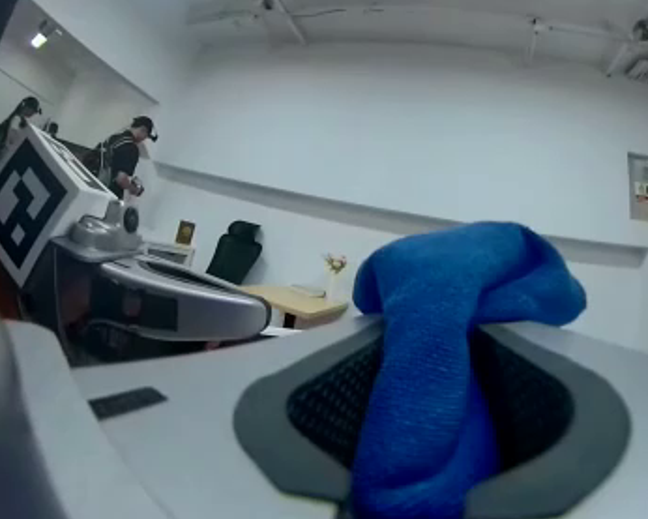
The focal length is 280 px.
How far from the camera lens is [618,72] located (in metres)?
1.135

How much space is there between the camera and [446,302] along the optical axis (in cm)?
8.9

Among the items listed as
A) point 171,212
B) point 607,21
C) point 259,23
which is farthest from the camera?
point 171,212

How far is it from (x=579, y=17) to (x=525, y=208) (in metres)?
1.705

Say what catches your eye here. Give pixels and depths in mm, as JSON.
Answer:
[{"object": "blue cloth", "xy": [448, 334], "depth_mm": 85}]

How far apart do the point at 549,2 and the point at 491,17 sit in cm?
51.4

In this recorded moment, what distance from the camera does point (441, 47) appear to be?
186.5 centimetres

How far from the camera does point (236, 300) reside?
181 millimetres

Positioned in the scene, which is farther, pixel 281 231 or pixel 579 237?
pixel 281 231

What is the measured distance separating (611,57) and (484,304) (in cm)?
285.3

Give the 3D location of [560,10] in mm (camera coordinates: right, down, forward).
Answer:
(1685, -1860, 1068)

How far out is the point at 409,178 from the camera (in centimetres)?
194.9

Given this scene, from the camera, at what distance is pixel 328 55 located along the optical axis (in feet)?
7.723

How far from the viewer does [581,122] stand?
1.352m

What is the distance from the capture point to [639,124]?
110.9cm

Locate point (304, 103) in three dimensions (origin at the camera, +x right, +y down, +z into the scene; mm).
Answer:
(-253, -1372, 2405)

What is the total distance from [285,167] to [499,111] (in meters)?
1.838
